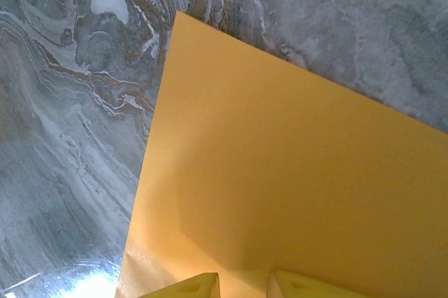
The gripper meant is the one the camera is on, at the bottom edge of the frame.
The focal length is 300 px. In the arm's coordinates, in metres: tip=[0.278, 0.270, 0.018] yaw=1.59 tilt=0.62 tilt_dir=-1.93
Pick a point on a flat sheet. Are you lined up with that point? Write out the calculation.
Flat sheet: at (304, 164)
Where the gripper would land, going straight down: (253, 279)
Error right in the image ~ 0.017 m
Error up in the image ~ 0.040 m
Image right, in the arm's axes = (cos(yaw), sin(yaw)) = (cos(1.59), sin(1.59)) = (-0.019, 1.000)
Image up, in the arm's axes = (-sin(yaw), cos(yaw)) = (-1.000, -0.019)
Move = error right * image right + error up * image up = 0.017 * (-0.019, 1.000) + 0.040 * (-1.000, -0.019) = (-0.040, 0.016) m
Goal = tip + move = (0.278, 0.270) + (-0.040, 0.016) = (0.238, 0.286) m
Distance to move = sqrt((-0.040)**2 + 0.016**2) = 0.043 m
Lined up (within 0.02 m)? 0.043 >= 0.02, so no
